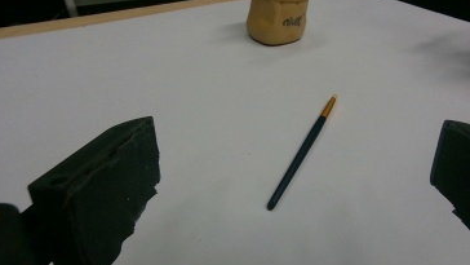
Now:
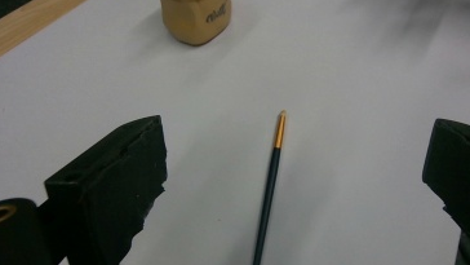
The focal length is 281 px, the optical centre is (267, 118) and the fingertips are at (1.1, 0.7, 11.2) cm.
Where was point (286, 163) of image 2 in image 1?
[328, 132]
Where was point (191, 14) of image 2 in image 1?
[273, 13]
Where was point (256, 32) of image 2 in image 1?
[322, 49]
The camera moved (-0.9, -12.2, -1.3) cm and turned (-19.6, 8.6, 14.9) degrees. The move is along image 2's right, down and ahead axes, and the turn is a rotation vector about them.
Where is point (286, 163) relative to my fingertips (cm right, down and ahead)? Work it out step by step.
In image 1: (328, 132)
Lens distortion: small
Corrected for the turn = (328, 132) rotated by (19.6, -8.6, -14.9) degrees = (276, 24)
Shift in y = 24 − 163 = -139 px
Pixels from centre = 24 − 118 = -94 px
Depth = (focal length × move down − pixels from centre × move ahead) ÷ shift = (281 × (-12.2) − (-94) × (-1.3)) ÷ (-139) = (-3428.2 − 122.2) ÷ (-139) = -3550.4 ÷ (-139) = 25.5 cm
Right of the camera = (x − centre x) × depth ÷ focal length = (286 − 267) × 25.5 ÷ 281 = 1.7 cm
Down from the camera = (y − centre y) × depth ÷ focal length = (163 − 118) × 25.5 ÷ 281 = 4.1 cm
Offset = (right, down, depth) − fingertips = (1.7, 4.1, 25.5) − (1.1, 0.7, 11.2) = (0.6, 3.4, 14.3) cm
Is that point where the fingertips would close? no
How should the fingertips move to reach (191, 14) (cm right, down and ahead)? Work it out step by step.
In image 1: (273, 13)
Lens distortion: small
Corrected for the turn = (273, 13) rotated by (19.6, -8.6, -14.9) degrees = (179, -112)
Shift in y = -112 − 14 = -126 px
Pixels from centre = -112 − 118 = -230 px
Depth = (focal length × move down − pixels from centre × move ahead) ÷ shift = (281 × (-12.2) − (-230) × (-1.3)) ÷ (-126) = (-3428.2 − 299) ÷ (-126) = -3727.2 ÷ (-126) = 29.6 cm
Right of the camera = (x − centre x) × depth ÷ focal length = (191 − 267) × 29.6 ÷ 281 = -8.0 cm
Down from the camera = (y − centre y) × depth ÷ focal length = (14 − 118) × 29.6 ÷ 281 = -11.0 cm
Offset = (right, down, depth) − fingertips = (-8.0, -11.0, 29.6) − (1.1, 0.7, 11.2) = (-9.1, -11.7, 18.4) cm
Is that point where the fingertips would close? no
